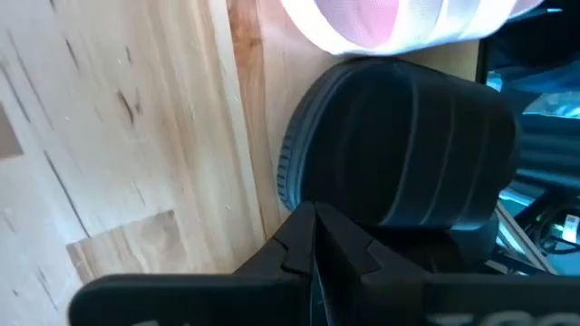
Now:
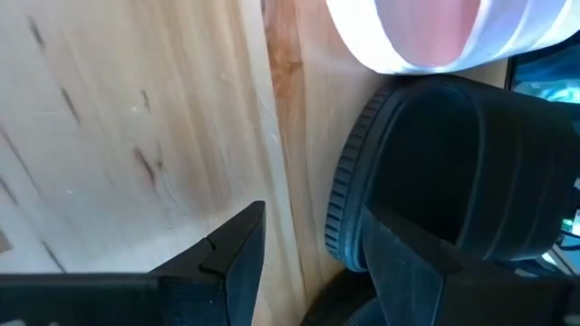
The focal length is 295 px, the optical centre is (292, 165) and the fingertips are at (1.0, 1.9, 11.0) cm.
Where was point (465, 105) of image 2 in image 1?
[401, 84]
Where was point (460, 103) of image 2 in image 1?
[397, 82]
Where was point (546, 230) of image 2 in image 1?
[483, 198]
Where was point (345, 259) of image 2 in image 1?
[294, 206]
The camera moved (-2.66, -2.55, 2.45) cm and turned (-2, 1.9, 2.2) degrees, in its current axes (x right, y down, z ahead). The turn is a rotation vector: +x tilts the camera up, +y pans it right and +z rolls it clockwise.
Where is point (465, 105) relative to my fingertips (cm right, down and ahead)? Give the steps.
Match in image 1: (401, 84)
Lens distortion: small
Without the rotation = (401, 84) rotated by (2, -1.9, -2.2) degrees = (388, 70)
Parallax in x = 388 − 465 = -77 px
Pixels from centre = 388 − 292 = 96 px
Depth = (focal length × move right − pixels from centre × move ahead) ÷ parallax = (295 × (-2.66) − 96 × 2.45) ÷ (-77) = (-784.7 − 235.2) ÷ (-77) = -1019.9 ÷ (-77) = 13.2 cm
Right of the camera ≈ 7.9 cm
Down from the camera ≈ -2.7 cm
Offset = (right, down, depth) − fingertips = (7.9, -2.7, 13.2) − (1.0, 1.9, 11.0) = (6.9, -4.6, 2.2) cm
Between the fingers? no
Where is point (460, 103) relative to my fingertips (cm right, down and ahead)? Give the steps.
Match in image 1: (397, 82)
Lens distortion: small
Without the rotation = (397, 82) rotated by (2, -1.9, -2.2) degrees = (384, 68)
Parallax in x = 384 − 460 = -76 px
Pixels from centre = 384 − 292 = 92 px
Depth = (focal length × move right − pixels from centre × move ahead) ÷ parallax = (295 × (-2.66) − 92 × 2.45) ÷ (-76) = (-784.7 − 225.4) ÷ (-76) = -1010.1 ÷ (-76) = 13.3 cm
Right of the camera = (x − centre x) × depth ÷ focal length = (460 − 292) × 13.3 ÷ 295 = 7.6 cm
Down from the camera = (y − centre y) × depth ÷ focal length = (103 − 165) × 13.3 ÷ 295 = -2.8 cm
Offset = (right, down, depth) − fingertips = (7.6, -2.8, 13.3) − (1.0, 1.9, 11.0) = (6.6, -4.7, 2.3) cm
Between the fingers? no
